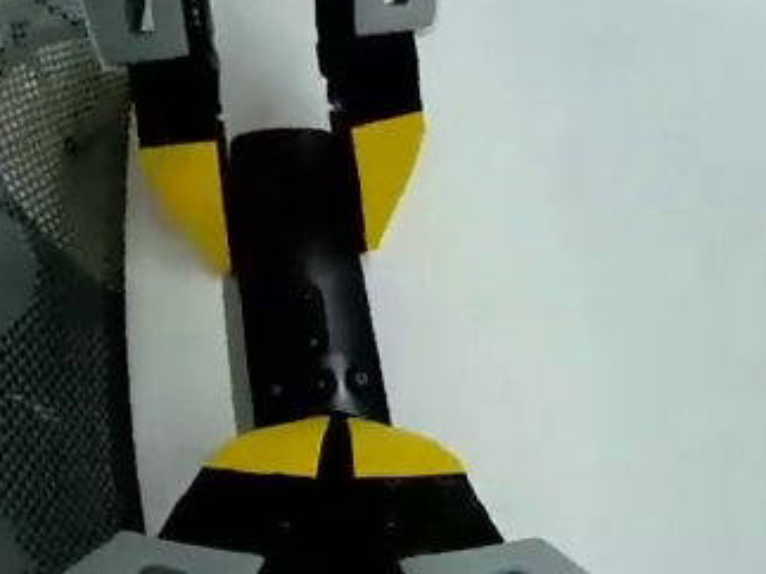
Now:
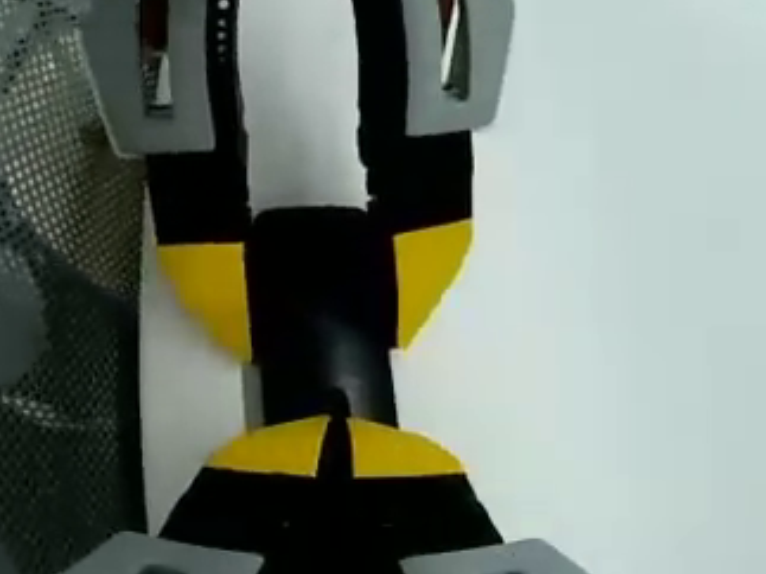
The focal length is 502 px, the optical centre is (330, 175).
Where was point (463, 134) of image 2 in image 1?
[406, 34]
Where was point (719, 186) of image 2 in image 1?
[680, 125]
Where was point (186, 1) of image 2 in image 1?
out of view
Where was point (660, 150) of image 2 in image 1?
[617, 92]
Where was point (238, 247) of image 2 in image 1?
[212, 150]
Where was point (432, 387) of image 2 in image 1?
[406, 302]
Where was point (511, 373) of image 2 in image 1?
[482, 288]
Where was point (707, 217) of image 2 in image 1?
[669, 151]
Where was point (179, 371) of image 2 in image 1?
[162, 301]
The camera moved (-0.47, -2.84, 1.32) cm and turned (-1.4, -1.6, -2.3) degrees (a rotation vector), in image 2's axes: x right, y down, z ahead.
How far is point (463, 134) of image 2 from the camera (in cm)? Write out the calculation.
Same point in image 1: (406, 34)
Lens distortion: small
Without the rotation = (406, 34) rotated by (1.4, 1.6, 2.3) degrees = (427, 23)
Shift in y = 23 - 134 = -111 px
Pixels from centre = 23 - 175 = -152 px
Depth = (focal length × move down - pixels from centre × move ahead) / shift = (502 × (-2.84) - (-152) × 1.32) / (-111) = (-1425.68 - (-200.64)) / (-111) = -1225.04 / (-111) = 11.0 cm
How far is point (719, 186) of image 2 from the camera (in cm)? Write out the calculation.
Same point in image 1: (680, 125)
Lens distortion: too large to triangulate
Estimated depth ≈ 19.0 cm
